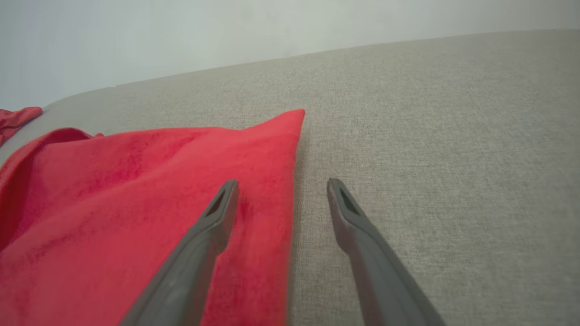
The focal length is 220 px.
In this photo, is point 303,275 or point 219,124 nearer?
point 303,275

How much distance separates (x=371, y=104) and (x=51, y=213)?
0.248 m

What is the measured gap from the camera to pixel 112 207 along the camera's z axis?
0.413 feet

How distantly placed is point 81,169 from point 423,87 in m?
0.278

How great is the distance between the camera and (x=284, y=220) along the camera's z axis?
114 mm

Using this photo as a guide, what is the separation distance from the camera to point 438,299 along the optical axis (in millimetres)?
101

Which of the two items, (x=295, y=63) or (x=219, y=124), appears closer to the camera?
(x=219, y=124)

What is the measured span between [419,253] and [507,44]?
296 millimetres

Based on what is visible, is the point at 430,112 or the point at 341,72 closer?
the point at 430,112

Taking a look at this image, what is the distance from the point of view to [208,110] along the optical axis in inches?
9.52

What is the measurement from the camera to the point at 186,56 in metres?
0.518

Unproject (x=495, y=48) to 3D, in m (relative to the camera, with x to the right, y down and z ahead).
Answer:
(0.234, -0.130, 0.244)

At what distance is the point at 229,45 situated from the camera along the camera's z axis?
48.7 cm

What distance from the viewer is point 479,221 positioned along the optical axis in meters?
0.119

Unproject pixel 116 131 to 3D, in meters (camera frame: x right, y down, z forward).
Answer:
(-0.198, -0.035, 0.249)

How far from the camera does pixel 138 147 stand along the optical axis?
149mm

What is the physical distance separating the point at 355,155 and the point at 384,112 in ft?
0.186

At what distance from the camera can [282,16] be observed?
1.426 feet

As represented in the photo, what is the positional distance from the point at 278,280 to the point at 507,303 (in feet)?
0.343

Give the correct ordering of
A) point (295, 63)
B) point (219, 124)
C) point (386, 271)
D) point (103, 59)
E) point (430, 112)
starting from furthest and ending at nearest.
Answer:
point (103, 59), point (295, 63), point (219, 124), point (430, 112), point (386, 271)

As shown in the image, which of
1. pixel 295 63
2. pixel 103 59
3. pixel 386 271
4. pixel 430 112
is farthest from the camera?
pixel 103 59

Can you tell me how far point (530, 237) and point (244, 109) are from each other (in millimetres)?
229

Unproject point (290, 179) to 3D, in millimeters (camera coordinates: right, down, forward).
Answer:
(0, 10, 127)
